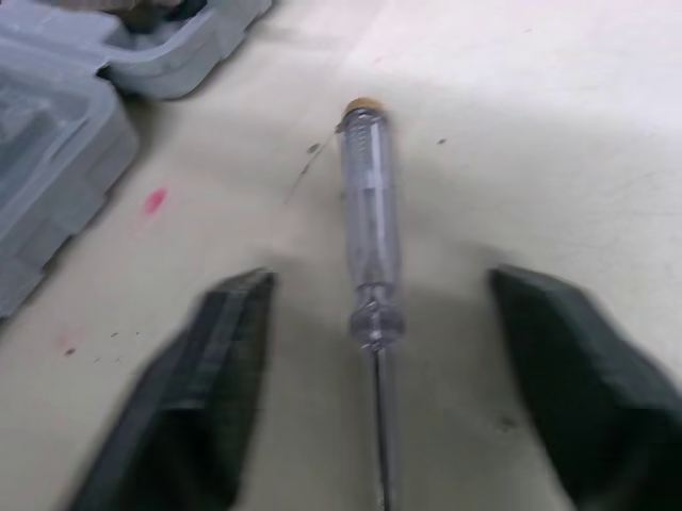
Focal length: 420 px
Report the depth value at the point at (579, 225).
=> 10.9 cm.
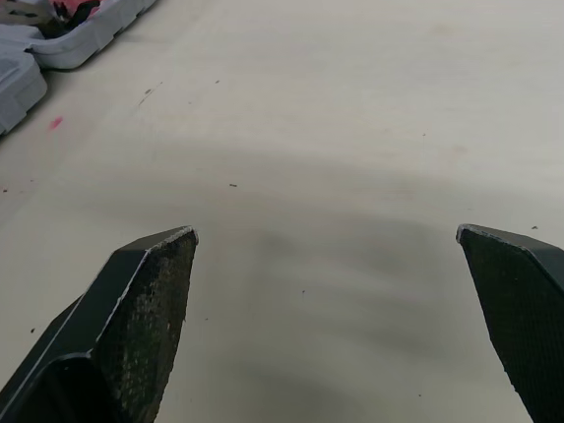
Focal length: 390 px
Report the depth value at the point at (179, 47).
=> 24.4 cm.
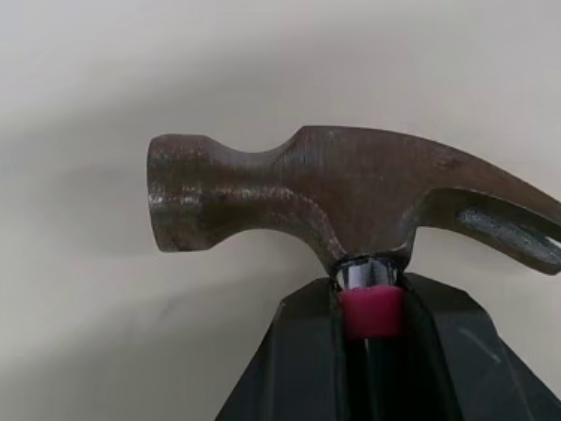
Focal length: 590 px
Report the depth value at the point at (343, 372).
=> 6.7 cm.
